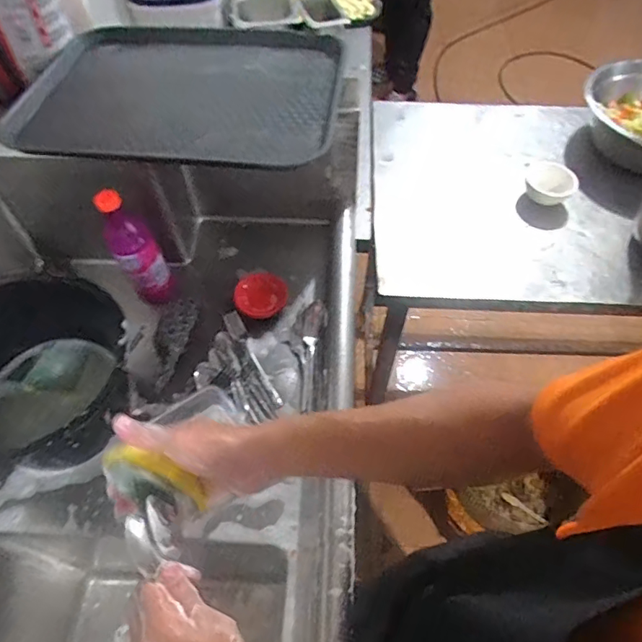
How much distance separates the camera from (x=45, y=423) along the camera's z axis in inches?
27.22

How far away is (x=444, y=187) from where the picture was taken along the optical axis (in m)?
1.235

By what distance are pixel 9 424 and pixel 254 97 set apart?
0.575 m

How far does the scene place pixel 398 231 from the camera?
1.337 meters

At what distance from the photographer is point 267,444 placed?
0.421m

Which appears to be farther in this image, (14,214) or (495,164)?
(495,164)

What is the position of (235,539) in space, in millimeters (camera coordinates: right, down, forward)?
(-112, 287, 644)

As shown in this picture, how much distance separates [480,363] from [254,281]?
1.039m

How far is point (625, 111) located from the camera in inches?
42.56

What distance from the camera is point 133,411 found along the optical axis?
2.326 ft

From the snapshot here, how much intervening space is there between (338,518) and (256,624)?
1.433 feet

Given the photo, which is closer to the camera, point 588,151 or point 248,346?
point 248,346

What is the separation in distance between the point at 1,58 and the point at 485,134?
94.4cm

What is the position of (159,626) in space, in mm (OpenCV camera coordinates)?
(-116, 219, 351)

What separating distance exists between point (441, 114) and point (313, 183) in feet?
1.577

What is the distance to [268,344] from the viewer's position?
80.2 centimetres

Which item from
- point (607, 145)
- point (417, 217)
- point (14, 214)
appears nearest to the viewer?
point (14, 214)

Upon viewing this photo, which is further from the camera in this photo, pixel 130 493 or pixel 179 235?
pixel 179 235

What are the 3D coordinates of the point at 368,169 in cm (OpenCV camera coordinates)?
(11.0, -34.9, 115.4)

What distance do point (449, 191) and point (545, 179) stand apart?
0.852 feet

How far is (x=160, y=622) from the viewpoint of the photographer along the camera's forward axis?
1.160ft

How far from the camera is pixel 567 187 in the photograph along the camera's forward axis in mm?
1008

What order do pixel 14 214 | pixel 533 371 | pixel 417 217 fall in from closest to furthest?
pixel 14 214
pixel 417 217
pixel 533 371
